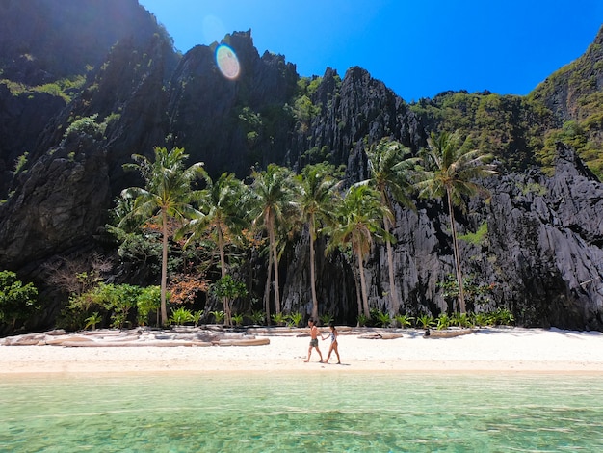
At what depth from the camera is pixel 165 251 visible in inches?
992

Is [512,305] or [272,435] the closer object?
[272,435]

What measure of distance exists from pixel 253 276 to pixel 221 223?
1029 centimetres

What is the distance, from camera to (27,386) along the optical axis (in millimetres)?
10391

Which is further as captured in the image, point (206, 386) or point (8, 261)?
point (8, 261)

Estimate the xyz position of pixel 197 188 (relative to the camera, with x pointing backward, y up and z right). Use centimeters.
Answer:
(-5466, 553, -1504)

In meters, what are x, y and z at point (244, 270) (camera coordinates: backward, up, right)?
(-37.62, -4.38, -5.73)

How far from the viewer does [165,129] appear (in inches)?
2405

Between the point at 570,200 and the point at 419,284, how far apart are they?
503 inches

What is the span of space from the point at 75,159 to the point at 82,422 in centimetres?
4683

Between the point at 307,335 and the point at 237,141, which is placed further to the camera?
the point at 237,141

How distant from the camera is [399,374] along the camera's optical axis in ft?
41.4

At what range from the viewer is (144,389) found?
987cm

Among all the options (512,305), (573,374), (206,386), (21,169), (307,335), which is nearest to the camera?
(206,386)

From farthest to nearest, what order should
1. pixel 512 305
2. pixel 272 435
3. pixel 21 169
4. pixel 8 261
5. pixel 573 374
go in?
pixel 21 169
pixel 8 261
pixel 512 305
pixel 573 374
pixel 272 435

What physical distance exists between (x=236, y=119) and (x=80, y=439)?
65.0 meters

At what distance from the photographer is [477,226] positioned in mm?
36750

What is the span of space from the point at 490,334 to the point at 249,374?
1438 cm

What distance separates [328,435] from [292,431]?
62 cm

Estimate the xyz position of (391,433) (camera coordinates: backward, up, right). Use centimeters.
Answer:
(-599, -329, 143)

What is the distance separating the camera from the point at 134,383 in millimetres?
10969

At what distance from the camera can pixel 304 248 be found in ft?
121

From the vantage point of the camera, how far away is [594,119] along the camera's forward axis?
57.1 m
